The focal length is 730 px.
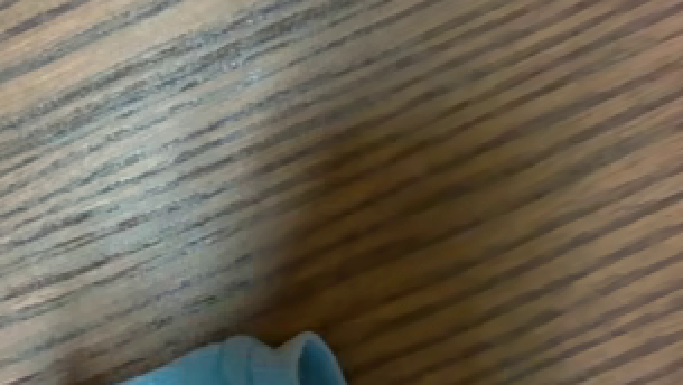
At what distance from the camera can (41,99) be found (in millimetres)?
107

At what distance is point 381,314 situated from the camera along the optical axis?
0.112m

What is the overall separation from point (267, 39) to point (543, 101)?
0.042 metres

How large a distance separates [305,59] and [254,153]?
16 millimetres

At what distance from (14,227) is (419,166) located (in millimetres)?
63

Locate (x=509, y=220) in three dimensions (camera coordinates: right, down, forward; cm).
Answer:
(2.5, 0.4, 11.3)

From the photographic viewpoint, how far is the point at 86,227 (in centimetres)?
10.8

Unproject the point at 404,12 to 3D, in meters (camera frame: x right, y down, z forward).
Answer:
(0.009, -0.027, 0.111)

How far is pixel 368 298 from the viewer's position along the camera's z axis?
11.2 centimetres

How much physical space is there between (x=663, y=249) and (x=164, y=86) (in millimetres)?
79

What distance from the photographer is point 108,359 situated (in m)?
0.109

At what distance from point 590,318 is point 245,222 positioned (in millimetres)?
54

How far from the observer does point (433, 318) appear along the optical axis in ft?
0.369

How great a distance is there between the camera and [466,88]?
112 mm

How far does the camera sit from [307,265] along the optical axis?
111 millimetres

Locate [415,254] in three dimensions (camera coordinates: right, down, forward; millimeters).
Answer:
(11, 9, 112)

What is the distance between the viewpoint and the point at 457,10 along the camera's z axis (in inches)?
4.40

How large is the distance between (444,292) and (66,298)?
58 millimetres
